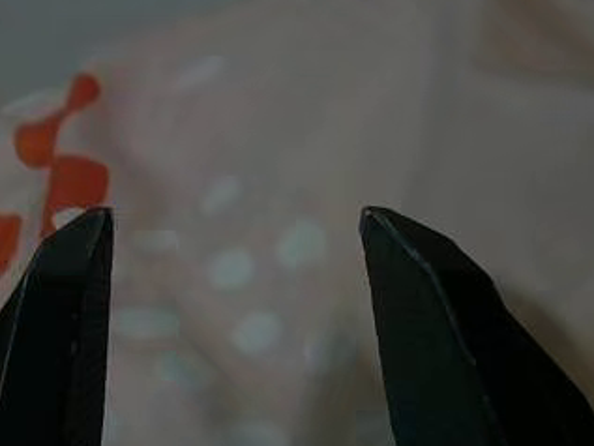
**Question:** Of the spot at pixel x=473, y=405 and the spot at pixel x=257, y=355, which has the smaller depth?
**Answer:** It looks like the spot at pixel x=473, y=405 is nearer.

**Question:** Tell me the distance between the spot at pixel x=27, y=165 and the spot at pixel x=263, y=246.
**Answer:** About 0.104 m apart.

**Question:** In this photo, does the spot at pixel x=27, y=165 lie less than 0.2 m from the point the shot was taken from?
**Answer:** no

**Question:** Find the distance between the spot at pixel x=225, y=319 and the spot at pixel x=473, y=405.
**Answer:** 0.105 m or so.

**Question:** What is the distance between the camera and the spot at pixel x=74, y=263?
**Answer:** The camera is 0.089 m from the spot at pixel x=74, y=263.

